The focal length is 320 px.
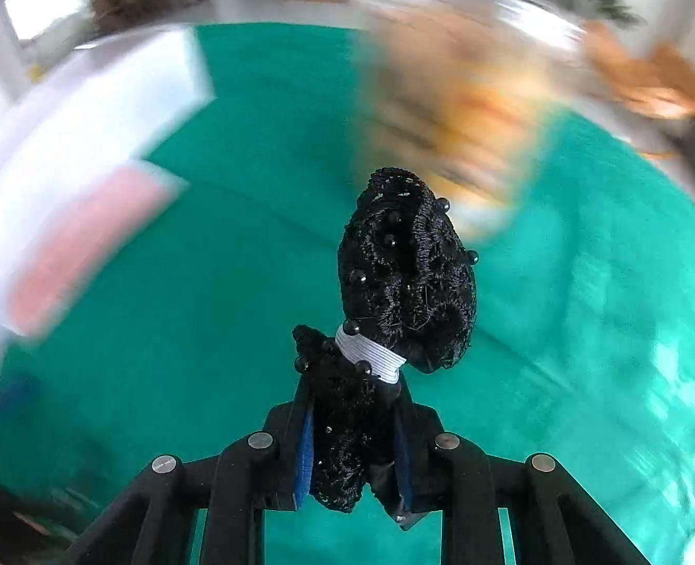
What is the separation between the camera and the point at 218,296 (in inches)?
7.17

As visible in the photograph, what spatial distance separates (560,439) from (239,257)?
22.3 cm

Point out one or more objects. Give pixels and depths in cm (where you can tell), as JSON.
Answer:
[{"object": "white elastic band", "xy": [370, 356]}, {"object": "black lace scrunchie", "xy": [406, 273]}, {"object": "green tablecloth", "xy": [197, 316], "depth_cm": 17.7}]

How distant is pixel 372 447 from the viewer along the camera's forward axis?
0.093 m

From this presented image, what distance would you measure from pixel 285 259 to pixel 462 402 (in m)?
0.130

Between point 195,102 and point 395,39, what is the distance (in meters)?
0.265

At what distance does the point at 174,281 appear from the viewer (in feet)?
0.616

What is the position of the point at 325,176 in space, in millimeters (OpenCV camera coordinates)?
(-16, -76, 222)

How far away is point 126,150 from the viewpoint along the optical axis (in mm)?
250

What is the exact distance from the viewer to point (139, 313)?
17.8 centimetres

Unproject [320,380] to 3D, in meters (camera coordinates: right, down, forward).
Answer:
(-0.009, 0.032, 0.102)

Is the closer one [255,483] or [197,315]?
[255,483]

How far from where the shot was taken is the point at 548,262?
0.187m

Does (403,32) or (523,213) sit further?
(523,213)

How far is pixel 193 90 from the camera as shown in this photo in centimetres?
30.4

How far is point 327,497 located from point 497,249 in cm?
17.2

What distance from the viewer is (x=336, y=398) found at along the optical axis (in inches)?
3.87

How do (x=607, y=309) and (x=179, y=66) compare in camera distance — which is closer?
(x=607, y=309)
